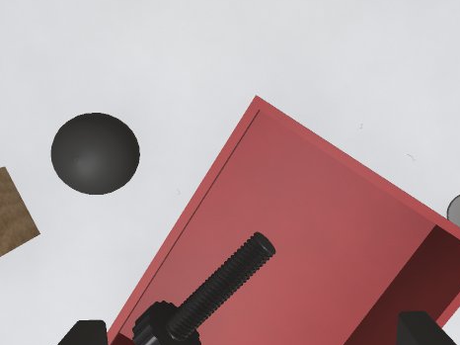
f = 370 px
The bolt: still ahead of the fingertips after they advance 2 in in the direction they face? Answer in JSON.
=> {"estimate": true}
Up or down relative to the camera picture to get the arm pointing at the ball? Answer in JSON.
=> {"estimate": "up"}
Approach-axis distance from fingertips to the ball, please. Measure in inches. Answer in JSON.
=> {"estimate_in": 3.4}
From the tips of the fingers, how far is it to the bin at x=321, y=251? Measure in inches. Answer in JSON.
=> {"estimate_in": 5.0}
